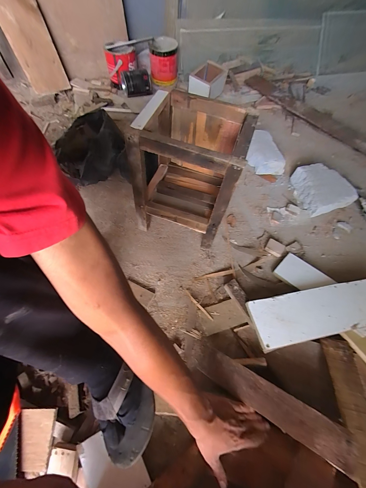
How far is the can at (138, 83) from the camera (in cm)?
106.7
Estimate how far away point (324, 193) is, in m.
0.779
